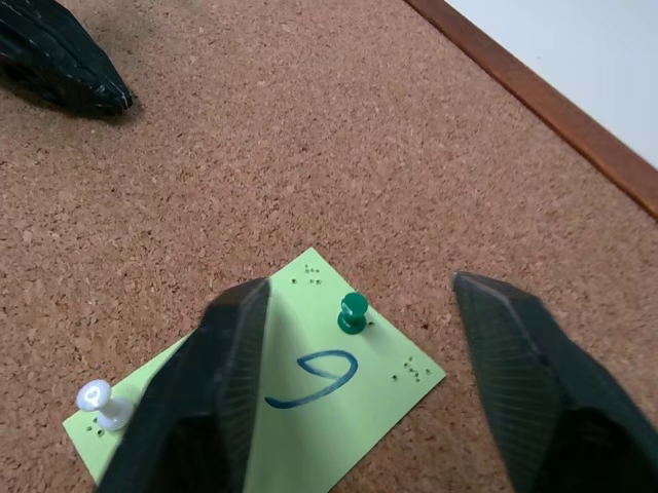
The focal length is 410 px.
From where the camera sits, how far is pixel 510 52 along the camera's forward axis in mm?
193

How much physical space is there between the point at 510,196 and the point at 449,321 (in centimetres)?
5.6

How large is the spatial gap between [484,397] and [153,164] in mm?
126

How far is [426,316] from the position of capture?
11.4cm

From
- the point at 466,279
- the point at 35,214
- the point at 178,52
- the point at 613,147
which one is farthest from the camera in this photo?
the point at 178,52

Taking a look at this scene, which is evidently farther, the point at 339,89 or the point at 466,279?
the point at 339,89

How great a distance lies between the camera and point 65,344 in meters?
0.10

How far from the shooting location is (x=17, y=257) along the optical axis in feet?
0.39

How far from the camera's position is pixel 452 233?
13.0 centimetres

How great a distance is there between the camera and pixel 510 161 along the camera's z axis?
5.90 inches

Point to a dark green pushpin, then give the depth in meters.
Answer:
(353,310), 0.104 meters

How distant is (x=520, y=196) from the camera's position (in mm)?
140

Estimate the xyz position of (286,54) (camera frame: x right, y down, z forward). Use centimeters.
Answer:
(-1.7, -8.7, 18.3)

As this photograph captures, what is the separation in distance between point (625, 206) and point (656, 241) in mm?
15

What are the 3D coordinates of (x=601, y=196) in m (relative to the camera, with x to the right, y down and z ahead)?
(0.099, -0.018, 0.142)

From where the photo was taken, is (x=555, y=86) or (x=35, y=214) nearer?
(x=35, y=214)

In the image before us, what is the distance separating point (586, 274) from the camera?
0.12 meters
